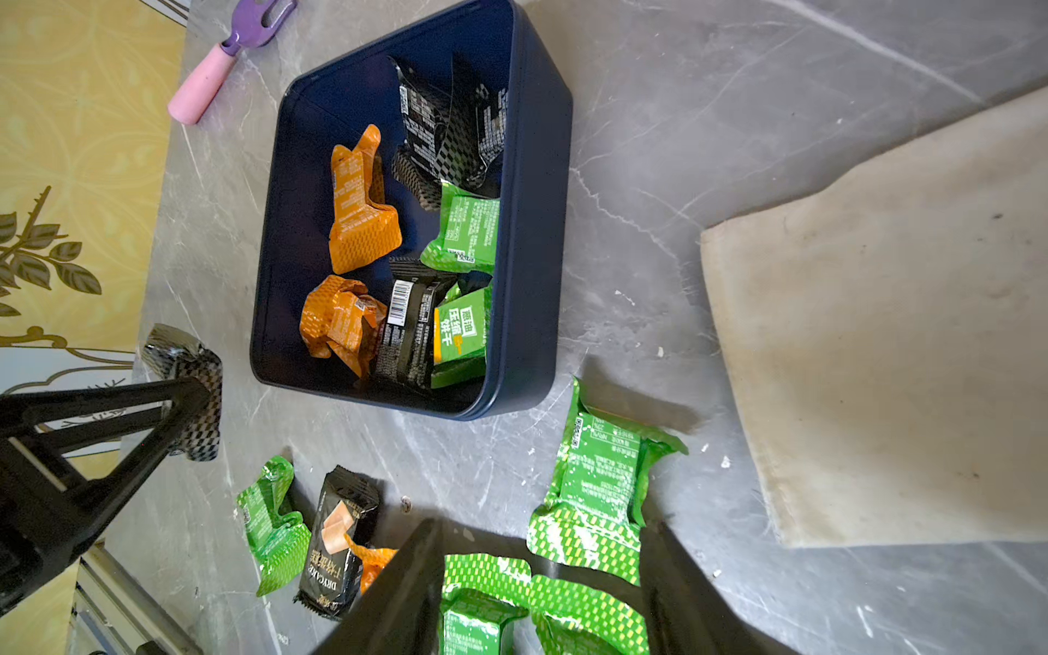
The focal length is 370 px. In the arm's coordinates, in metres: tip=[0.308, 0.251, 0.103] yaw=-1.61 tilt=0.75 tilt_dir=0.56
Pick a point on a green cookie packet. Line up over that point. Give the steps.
Green cookie packet: pixel (587, 522)
Going straight down, the gripper lands at: (618, 474)
Error right in the picture: about -0.017 m
Error up in the picture: about -0.024 m
Picture right, in the arm's axes = (cos(yaw), sin(yaw)) = (cos(-1.61), sin(-1.61)) = (-0.039, -0.999)
Picture up, in the arm's axes = (-sin(yaw), cos(yaw)) = (0.999, -0.039)
Move = error right * picture right + error up * picture up = -0.017 * (-0.039, -0.999) + (-0.024) * (0.999, -0.039) = (-0.023, 0.018) m
Goal = tip + move = (0.308, 0.251) + (-0.023, 0.018) = (0.285, 0.269) m
Length of the move = sqrt((-0.023)^2 + 0.018^2) = 0.029 m
Lined up before moving (within 0.02 m)? 0.029 >= 0.02, so no
